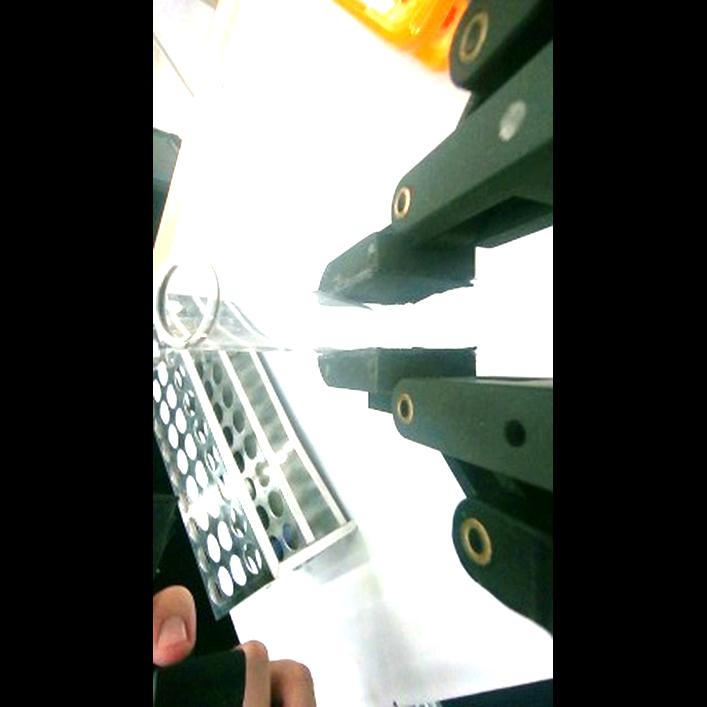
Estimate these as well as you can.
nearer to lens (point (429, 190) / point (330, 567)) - point (429, 190)
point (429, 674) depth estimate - 228 mm
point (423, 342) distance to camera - 211 mm
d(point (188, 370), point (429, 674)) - 258 mm
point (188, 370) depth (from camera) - 265 mm
